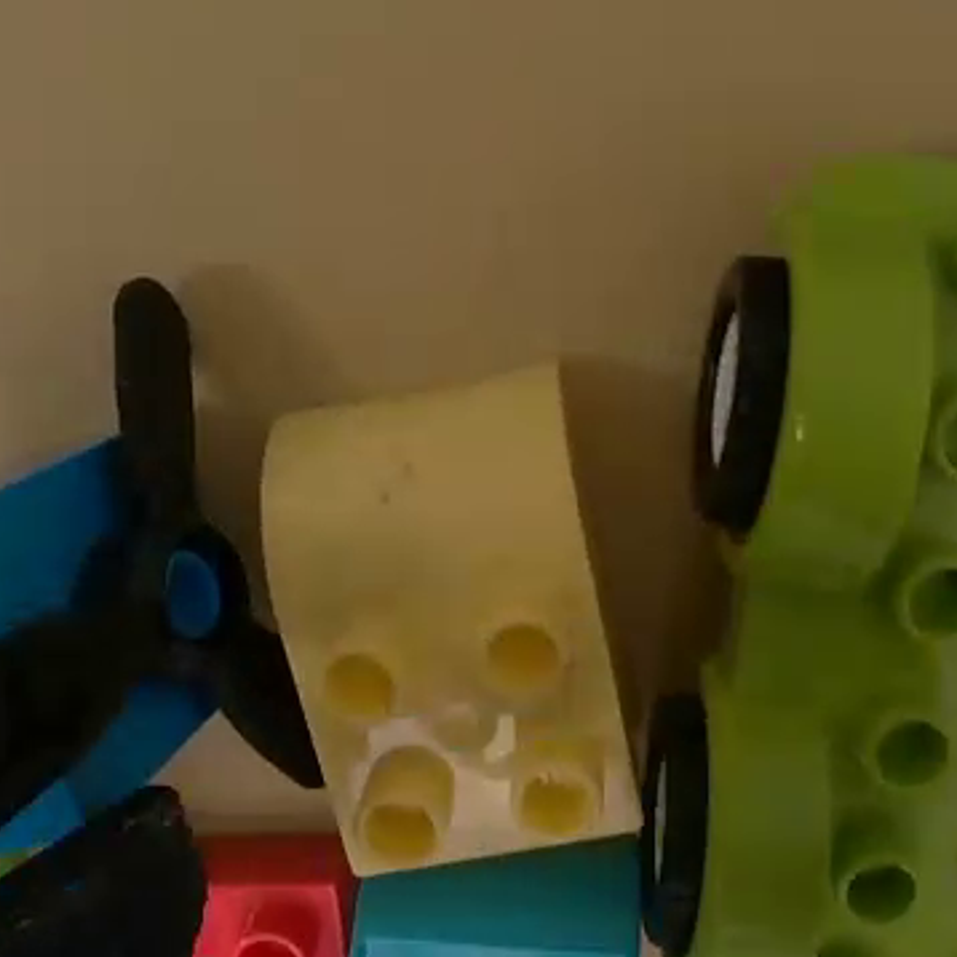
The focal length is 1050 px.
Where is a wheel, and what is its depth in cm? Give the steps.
Pixel: (744, 383)
Endpoints: (722, 528), (761, 259)
Size in the image = √((761 - 722)² + (528 - 259)²) = 272 px
Actual size ≈ 2.6 cm
Distance from the camera = focal length × actual size / size in the image = 1050 × 2.6 / 272 = 10.0 cm
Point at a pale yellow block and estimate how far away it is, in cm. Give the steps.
Pixel: (434, 594)
Endpoints: (399, 398), (483, 853)
Size in the image = √((483 - 399)² + (853 - 398)²) = 463 px
Actual size ≈ 4.9 cm
Distance from the camera = focal length × actual size / size in the image = 1050 × 4.9 / 463 = 11.1 cm
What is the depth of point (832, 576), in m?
0.098
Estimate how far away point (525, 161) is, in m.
0.113
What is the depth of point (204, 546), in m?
0.108
